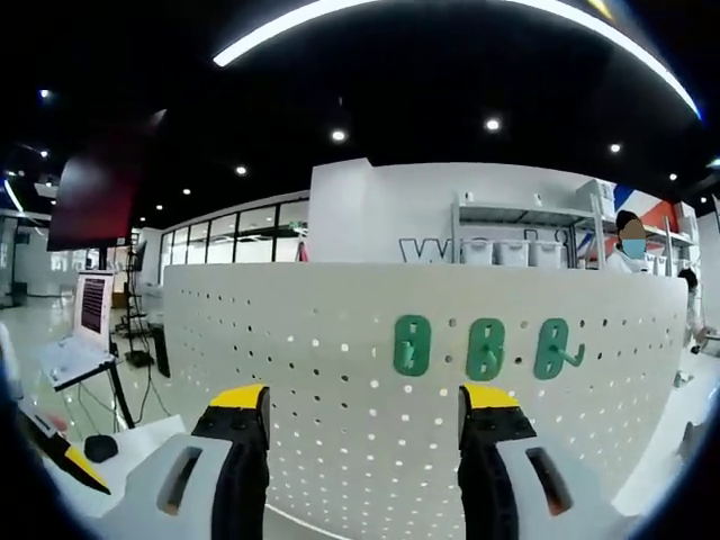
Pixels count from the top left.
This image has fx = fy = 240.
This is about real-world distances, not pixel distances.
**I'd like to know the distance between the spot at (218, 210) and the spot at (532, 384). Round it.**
5.7 meters

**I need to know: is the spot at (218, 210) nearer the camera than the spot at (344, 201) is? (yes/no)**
no

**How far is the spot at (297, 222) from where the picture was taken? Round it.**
3.6 meters

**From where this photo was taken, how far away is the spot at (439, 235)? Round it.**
2.5 meters

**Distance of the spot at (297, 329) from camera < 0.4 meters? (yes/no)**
yes

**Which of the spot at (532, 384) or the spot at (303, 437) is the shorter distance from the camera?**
the spot at (532, 384)

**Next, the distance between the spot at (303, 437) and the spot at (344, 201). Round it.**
2.7 meters

